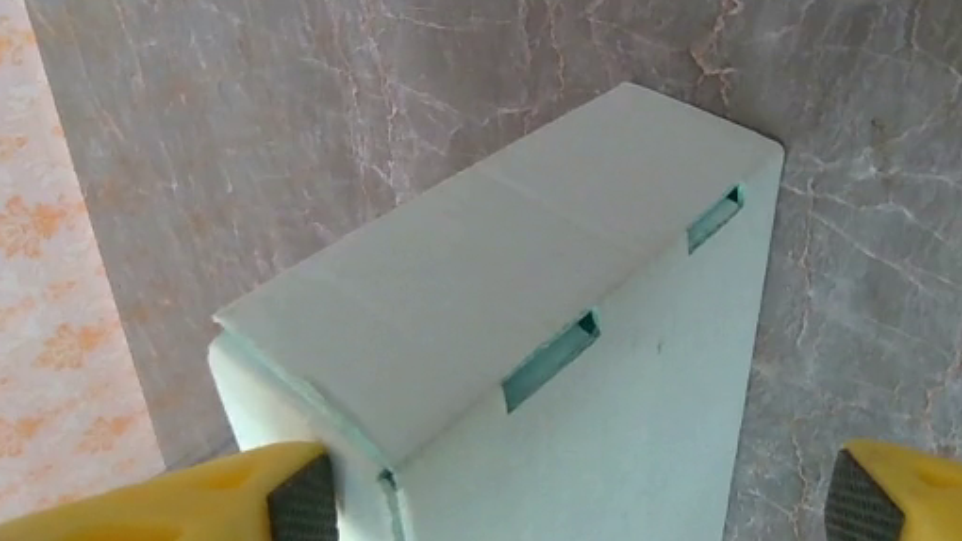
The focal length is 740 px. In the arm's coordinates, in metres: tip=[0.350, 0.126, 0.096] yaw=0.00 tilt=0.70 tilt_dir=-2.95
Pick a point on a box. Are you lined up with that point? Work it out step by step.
Box: at (534, 428)
Going straight down, the gripper lands at: (845, 199)
Offset right in the picture ≈ -0.011 m
Offset up in the picture ≈ -0.003 m
Picture right, in the arm's axes = (cos(yaw), sin(yaw)) = (cos(0.00), sin(0.00)) = (1.000, 0.000)
Picture up, in the arm's axes = (-sin(yaw), cos(yaw)) = (0.000, 1.000)
Move = offset right × picture right + offset up × picture up = -0.011 × (1.000, 0.000) + (-0.003) × (0.000, 1.000) = (-0.011, -0.003) m
Target = tip + move = (0.350, 0.126) + (-0.011, -0.003) = (0.339, 0.123) m
Length of the move = √((-0.011)² + (-0.003)²) = 0.011 m
Lined up (within 0.02 m)? 0.011 < 0.02, so yes
